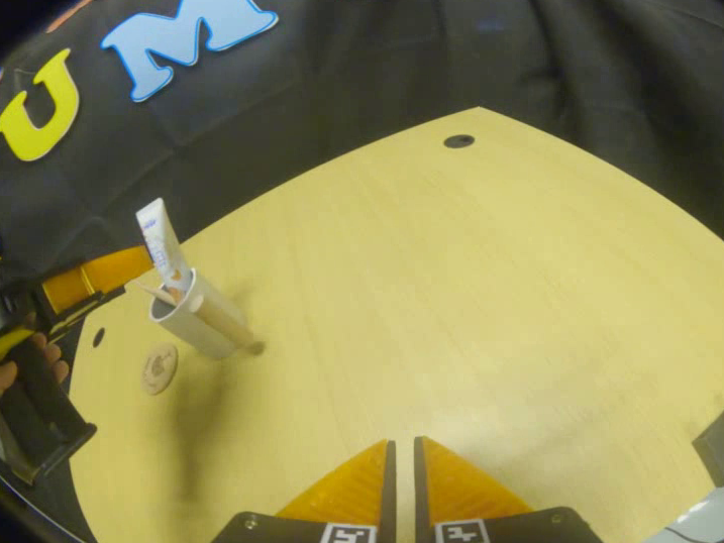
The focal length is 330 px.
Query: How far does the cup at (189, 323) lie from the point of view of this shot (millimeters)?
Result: 308
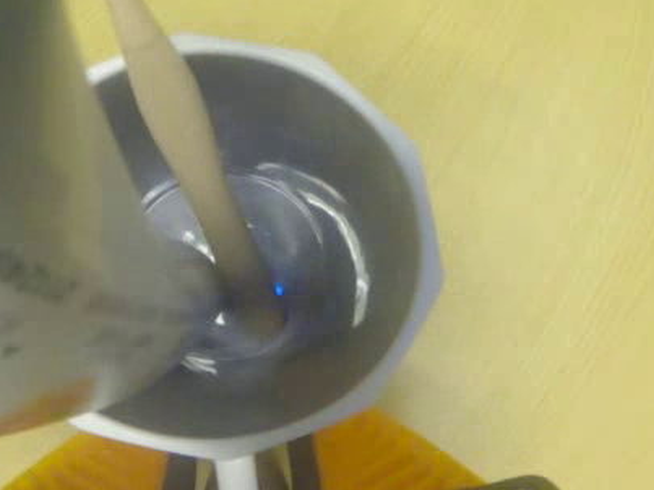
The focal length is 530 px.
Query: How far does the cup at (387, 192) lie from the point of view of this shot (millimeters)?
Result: 102
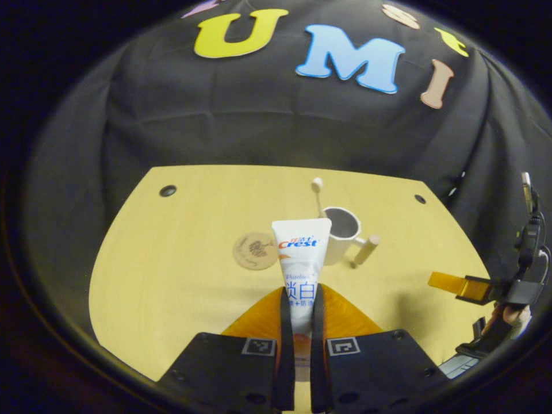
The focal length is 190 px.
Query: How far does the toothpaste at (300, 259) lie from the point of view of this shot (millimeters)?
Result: 119
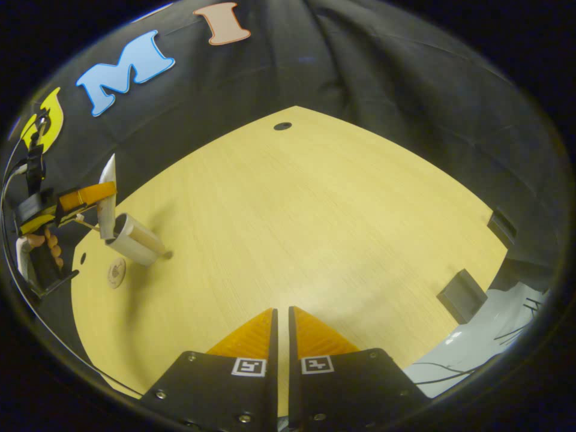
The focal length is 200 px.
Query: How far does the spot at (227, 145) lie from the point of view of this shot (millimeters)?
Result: 528
